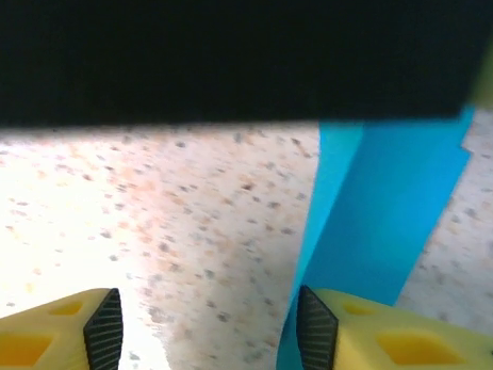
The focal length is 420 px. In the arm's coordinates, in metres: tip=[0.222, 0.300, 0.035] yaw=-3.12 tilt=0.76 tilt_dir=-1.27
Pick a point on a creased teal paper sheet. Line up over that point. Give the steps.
Creased teal paper sheet: at (388, 176)
Where the gripper would land: (234, 300)
Offset right in the picture ~ 0.043 m
Offset up in the picture ~ 0.031 m
Picture right, in the arm's axes = (cos(yaw), sin(yaw)) = (cos(-3.12), sin(-3.12)) = (-1.000, -0.022)
Picture up, in the arm's axes = (-sin(yaw), cos(yaw)) = (0.022, -1.000)
Move = offset right * picture right + offset up * picture up = 0.043 * (-1.000, -0.022) + 0.031 * (0.022, -1.000) = (-0.042, -0.032) m
Target = tip + move = (0.222, 0.300) + (-0.042, -0.032) = (0.180, 0.268) m
Distance to move = sqrt((-0.042)**2 + (-0.032)**2) = 0.053 m
Lined up already (within 0.02 m)? 0.053 >= 0.02, so no
